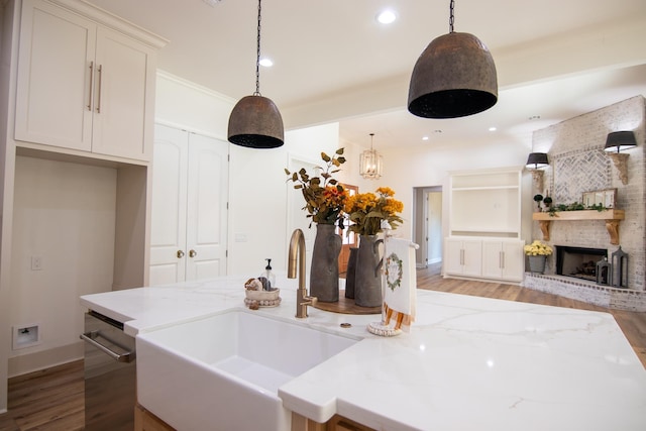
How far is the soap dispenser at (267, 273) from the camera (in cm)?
157.7
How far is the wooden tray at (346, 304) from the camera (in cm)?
143.7
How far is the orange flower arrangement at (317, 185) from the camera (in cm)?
152.8
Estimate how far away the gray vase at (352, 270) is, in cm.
160.7
